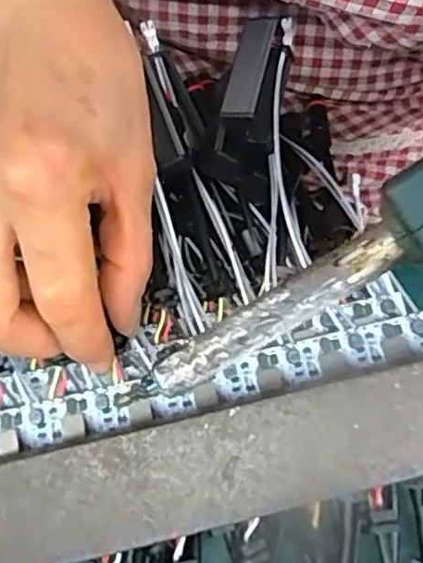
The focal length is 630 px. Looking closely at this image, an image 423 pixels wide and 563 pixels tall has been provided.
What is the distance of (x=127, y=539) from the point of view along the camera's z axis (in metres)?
0.219

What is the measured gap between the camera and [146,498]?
0.220 meters

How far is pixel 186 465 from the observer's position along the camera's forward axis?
8.67 inches

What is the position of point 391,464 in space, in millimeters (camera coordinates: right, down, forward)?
(59, 58, 224)

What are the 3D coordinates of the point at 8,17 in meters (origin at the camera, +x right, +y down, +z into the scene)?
(-0.072, -0.094, 0.207)

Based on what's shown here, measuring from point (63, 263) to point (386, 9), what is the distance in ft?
0.488

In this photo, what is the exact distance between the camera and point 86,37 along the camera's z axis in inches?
7.76

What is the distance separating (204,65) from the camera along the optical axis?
12.80 inches

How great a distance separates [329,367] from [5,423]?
122 mm

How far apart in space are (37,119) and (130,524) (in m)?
0.133

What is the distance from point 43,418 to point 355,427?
111 mm

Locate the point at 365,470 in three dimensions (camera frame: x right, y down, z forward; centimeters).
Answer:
(5.0, 6.0, 22.3)

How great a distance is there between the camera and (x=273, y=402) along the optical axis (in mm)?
224

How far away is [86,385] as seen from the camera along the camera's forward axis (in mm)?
244

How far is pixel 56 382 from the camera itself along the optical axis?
0.243 metres

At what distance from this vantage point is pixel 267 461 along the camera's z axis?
22.1 centimetres
